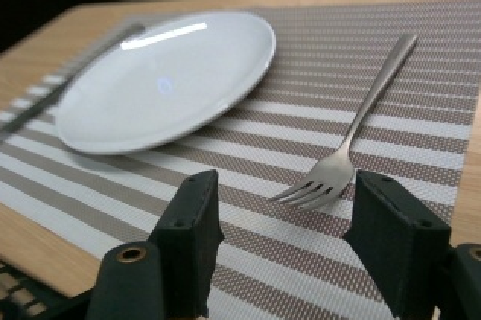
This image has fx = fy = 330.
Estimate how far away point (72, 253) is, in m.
0.200
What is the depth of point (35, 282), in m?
0.193
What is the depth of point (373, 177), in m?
0.097
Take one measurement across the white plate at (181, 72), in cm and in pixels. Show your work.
True size ≈ 19.4 cm
Edges: (58, 132), (273, 33)
Apparent size = sqrt((273 - 58)^2 + (132 - 33)^2) = 237 px
